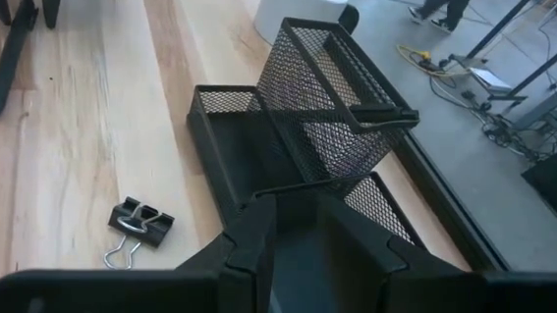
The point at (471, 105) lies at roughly 2609 mm from the camera.
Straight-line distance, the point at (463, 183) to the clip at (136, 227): 2114 mm.
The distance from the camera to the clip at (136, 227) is 183 mm.
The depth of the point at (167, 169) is 226 mm.
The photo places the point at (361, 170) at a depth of 219 mm.
